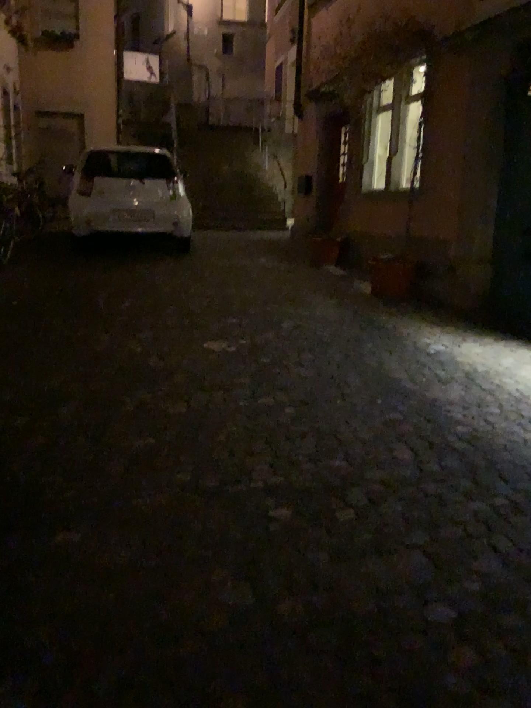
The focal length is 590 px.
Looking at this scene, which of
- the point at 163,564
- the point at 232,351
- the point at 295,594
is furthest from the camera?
the point at 232,351

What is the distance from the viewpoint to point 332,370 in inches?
154

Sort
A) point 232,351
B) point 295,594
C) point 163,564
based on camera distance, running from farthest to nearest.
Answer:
point 232,351
point 163,564
point 295,594

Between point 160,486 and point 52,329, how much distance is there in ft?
8.15

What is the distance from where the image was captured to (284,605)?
1.81m

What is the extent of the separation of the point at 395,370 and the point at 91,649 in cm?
274

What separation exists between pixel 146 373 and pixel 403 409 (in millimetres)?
1632

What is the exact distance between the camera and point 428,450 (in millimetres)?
2857

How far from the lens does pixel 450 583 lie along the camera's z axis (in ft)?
6.32

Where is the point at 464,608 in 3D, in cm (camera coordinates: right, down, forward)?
(62, 81, 181)

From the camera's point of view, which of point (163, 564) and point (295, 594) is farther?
point (163, 564)

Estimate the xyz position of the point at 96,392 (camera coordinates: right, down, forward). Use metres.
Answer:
(-0.99, 0.28, 3.48)

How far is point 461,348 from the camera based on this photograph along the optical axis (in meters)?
4.43

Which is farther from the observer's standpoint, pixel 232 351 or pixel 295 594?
pixel 232 351

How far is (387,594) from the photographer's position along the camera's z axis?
190cm

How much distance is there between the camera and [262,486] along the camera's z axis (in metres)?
2.54

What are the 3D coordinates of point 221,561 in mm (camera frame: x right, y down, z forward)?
(-151, 752, 2049)

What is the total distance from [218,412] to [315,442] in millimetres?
618

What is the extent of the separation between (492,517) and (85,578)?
5.03ft

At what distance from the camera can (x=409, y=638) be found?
67.0 inches

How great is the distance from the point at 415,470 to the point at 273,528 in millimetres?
790

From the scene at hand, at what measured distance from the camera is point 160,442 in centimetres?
292
